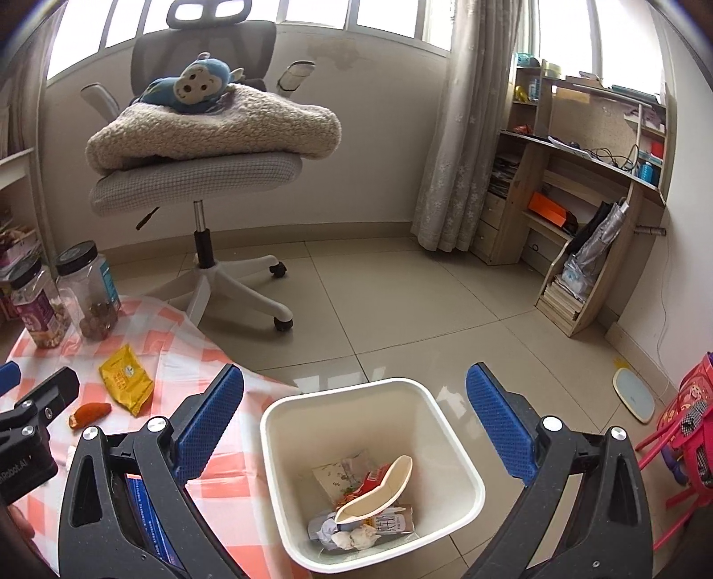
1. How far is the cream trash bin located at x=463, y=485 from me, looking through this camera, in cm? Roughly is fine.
25
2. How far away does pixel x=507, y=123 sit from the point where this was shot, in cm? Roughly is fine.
124
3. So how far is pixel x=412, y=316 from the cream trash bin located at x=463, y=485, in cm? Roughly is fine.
70
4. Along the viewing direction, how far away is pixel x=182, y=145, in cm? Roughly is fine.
37
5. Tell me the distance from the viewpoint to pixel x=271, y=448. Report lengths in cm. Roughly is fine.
26
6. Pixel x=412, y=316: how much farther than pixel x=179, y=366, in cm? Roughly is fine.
60
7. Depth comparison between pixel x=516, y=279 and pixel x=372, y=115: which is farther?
pixel x=516, y=279
